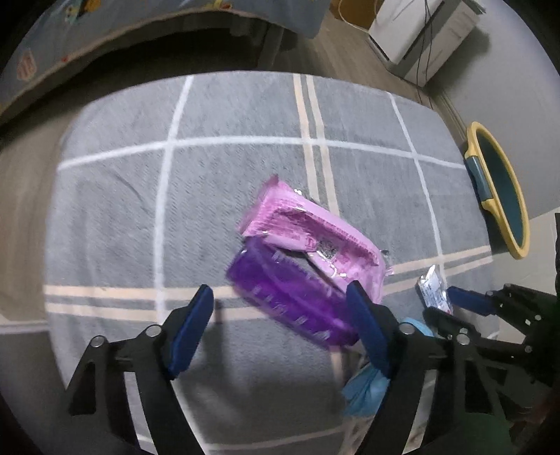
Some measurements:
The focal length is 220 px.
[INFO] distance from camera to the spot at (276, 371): 12 centimeters
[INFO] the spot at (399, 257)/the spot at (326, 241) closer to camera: The spot at (326, 241)
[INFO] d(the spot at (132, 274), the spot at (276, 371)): 12 centimeters
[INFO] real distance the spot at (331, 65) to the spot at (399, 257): 75 centimeters
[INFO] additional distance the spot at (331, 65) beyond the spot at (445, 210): 39 centimeters
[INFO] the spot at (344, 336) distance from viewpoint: 12 centimeters
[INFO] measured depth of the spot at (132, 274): 12 centimeters
